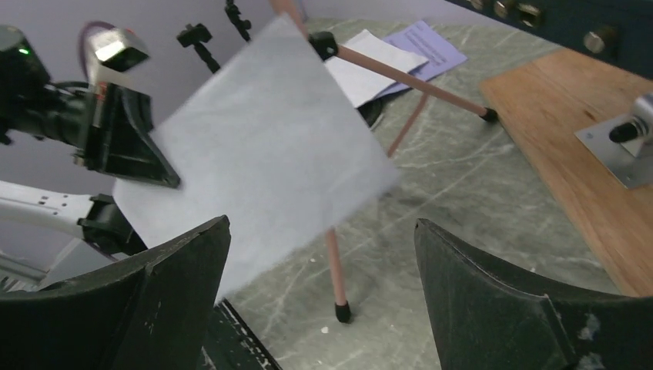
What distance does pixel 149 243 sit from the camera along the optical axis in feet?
1.293

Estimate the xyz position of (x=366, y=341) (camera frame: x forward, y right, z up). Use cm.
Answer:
(41.1, 4.1, -19.4)

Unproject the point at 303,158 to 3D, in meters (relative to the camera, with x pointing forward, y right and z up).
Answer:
(0.349, -0.030, 0.026)

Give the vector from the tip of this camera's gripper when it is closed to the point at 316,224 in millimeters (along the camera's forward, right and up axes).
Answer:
(200, -11, -24)

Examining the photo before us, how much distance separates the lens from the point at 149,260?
92 mm

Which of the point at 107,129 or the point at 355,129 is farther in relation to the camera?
the point at 107,129

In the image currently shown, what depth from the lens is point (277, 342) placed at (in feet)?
1.500

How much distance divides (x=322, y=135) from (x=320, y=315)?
0.255 m

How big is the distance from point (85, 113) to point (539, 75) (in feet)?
2.050

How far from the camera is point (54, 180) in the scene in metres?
0.764

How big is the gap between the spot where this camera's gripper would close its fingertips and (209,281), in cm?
5.1

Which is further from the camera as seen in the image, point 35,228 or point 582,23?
point 35,228

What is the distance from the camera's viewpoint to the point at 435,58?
66.6 centimetres

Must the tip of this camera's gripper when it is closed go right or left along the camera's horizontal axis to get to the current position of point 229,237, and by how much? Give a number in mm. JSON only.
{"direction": "left", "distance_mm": 41}

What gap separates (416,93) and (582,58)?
0.257 m

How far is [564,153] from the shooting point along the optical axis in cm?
43.4

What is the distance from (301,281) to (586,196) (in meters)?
0.386

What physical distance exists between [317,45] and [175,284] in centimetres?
30.4

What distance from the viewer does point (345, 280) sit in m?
0.470

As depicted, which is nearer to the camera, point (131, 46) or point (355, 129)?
point (355, 129)

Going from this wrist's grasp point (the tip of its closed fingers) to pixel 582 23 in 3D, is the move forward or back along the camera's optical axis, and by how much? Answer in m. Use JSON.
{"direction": "forward", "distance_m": 0.029}

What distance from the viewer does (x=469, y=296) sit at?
0.289ft

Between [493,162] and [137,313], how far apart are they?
0.494m

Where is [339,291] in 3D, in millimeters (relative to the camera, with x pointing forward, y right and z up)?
(418, 9, -135)

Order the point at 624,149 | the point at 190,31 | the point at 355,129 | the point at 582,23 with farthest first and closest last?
1. the point at 190,31
2. the point at 624,149
3. the point at 355,129
4. the point at 582,23

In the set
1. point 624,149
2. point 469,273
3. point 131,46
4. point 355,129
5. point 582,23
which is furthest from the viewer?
point 624,149

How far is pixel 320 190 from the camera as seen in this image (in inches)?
13.64
